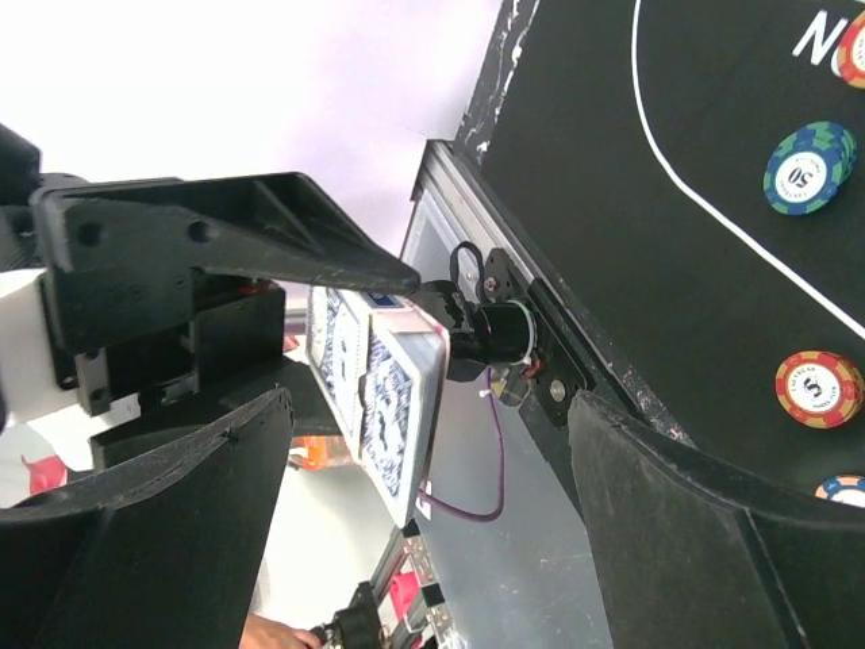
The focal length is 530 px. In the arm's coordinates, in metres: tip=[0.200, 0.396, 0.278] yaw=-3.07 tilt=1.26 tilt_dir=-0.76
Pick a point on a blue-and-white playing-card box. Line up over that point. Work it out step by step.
Blue-and-white playing-card box: pixel (376, 350)
Where the gripper would land: right of the image
Gap right in the image ≈ -0.040 m
Gap up in the image ≈ 0.009 m
Image right, in the arm's axes = (cos(yaw), sin(yaw)) = (cos(-3.07), sin(-3.07)) = (-0.997, -0.072)
Image up, in the arm's axes = (-sin(yaw), cos(yaw)) = (0.072, -0.997)
Move = gap right × image right + gap up × image up = -0.040 × (-0.997, -0.072) + 0.009 × (0.072, -0.997) = (0.041, -0.006) m
Goal = tip + move = (0.200, 0.396) + (0.041, -0.006) = (0.241, 0.390) m
Length of the move = √(0.041² + (-0.006)²) = 0.041 m
Lined up already (within 0.02 m)? 0.041 ≥ 0.02, so no
